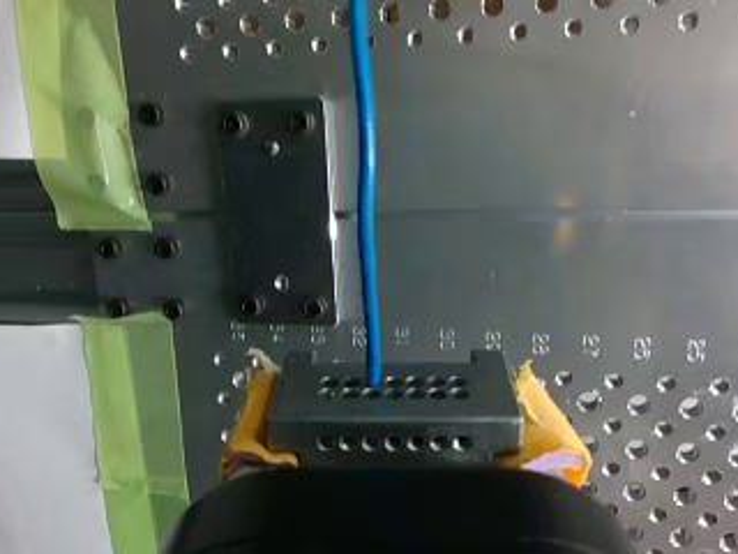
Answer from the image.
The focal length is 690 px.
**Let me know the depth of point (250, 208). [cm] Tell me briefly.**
Point (250, 208) is at a depth of 31.0 cm.

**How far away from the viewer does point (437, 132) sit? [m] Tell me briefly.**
The z-distance from the camera to point (437, 132) is 0.284 m.

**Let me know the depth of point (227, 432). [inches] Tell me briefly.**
Point (227, 432) lies at roughly 13.5 in from the camera.

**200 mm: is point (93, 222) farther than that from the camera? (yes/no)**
Yes.

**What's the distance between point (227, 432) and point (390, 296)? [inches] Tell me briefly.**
A string stretched from point (227, 432) to point (390, 296) would measure 4.4 in.

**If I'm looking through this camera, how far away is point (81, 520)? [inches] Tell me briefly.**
In camera coordinates, point (81, 520) has a depth of 15.0 in.

